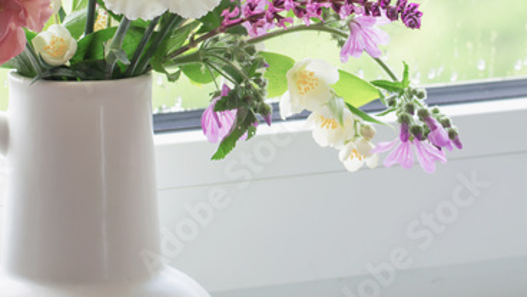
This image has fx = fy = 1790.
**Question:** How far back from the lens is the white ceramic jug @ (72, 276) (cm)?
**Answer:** 92.5 cm

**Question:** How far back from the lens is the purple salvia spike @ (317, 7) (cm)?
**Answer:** 91.6 cm

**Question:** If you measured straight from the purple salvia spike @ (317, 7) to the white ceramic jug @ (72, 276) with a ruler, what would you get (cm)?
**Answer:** 18.8 cm

